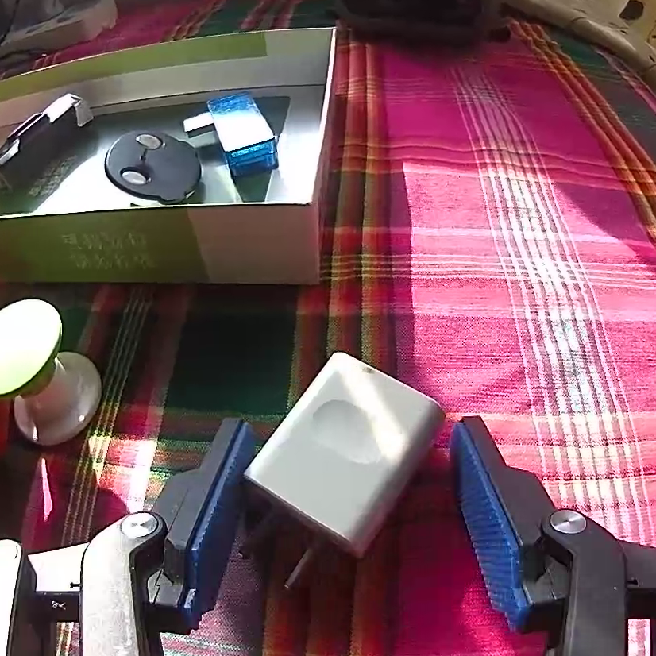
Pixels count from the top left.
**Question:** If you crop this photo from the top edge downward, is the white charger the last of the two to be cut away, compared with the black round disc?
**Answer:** yes

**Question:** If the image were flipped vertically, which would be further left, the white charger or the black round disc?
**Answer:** the black round disc

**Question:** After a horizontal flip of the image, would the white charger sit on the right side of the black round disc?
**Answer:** no

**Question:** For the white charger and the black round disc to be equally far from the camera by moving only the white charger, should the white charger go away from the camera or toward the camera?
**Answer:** away from the camera

